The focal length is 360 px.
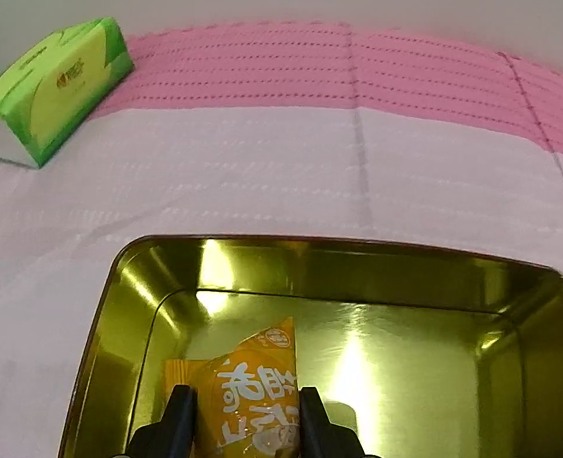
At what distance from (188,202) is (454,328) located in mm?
148

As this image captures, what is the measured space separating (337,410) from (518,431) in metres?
0.09

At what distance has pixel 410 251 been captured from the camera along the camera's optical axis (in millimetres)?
114

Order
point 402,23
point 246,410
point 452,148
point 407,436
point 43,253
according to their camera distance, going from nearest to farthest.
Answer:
1. point 246,410
2. point 407,436
3. point 43,253
4. point 452,148
5. point 402,23

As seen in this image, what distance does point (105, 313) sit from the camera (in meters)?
0.11

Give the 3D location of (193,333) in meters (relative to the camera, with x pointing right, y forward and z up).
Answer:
(-0.038, 0.150, -0.045)

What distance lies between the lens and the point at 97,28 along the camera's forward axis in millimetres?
238

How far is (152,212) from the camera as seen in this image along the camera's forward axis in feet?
0.62

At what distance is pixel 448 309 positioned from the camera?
0.15 meters

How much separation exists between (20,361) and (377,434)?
177 millimetres

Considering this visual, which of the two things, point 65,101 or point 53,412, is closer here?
point 53,412

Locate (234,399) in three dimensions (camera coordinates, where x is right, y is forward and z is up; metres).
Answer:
(-0.013, 0.093, -0.048)

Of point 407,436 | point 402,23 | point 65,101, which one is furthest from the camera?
point 402,23

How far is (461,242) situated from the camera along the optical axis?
0.556 ft

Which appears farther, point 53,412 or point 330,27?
point 330,27

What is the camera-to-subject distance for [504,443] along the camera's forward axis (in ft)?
0.37

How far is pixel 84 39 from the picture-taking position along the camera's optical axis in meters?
0.23

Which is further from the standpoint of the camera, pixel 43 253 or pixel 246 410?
pixel 43 253

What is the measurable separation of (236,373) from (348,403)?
0.186 ft

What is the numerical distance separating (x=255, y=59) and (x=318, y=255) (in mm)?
220

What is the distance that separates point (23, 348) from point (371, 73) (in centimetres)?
29.3

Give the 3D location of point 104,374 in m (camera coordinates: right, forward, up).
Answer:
(-0.061, 0.106, -0.048)

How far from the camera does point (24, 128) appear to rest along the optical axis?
0.672 feet
